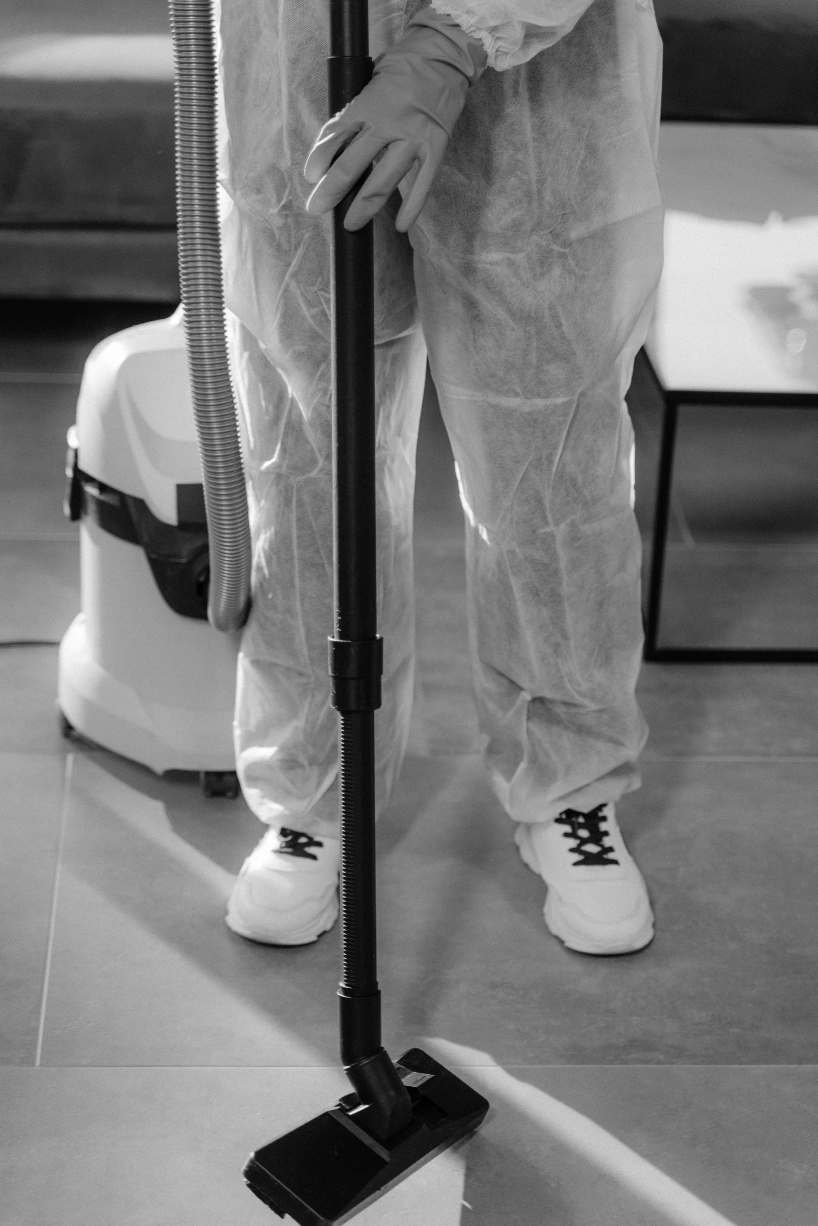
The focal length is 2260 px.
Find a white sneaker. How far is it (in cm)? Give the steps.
Location: (589, 881)
Edge pixels: (553, 820), (629, 951)
Apparent span = √((629 - 553)² + (951 - 820)²) = 151 px
Actual span ≈ 16.5 cm
Distance = focal length · actual span / apparent span = 2260 · 16.5 / 151 = 247.0 cm
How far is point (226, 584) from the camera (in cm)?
240.6
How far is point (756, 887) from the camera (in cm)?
255.1
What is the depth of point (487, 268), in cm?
218.6
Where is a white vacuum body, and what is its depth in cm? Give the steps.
Location: (142, 563)
Edge pixels: (131, 327), (157, 772)
Apparent span = √((157 - 131)² + (772 - 327)²) = 446 px
Actual span ≈ 51.9 cm
Distance = focal length · actual span / apparent span = 2260 · 51.9 / 446 = 263.0 cm
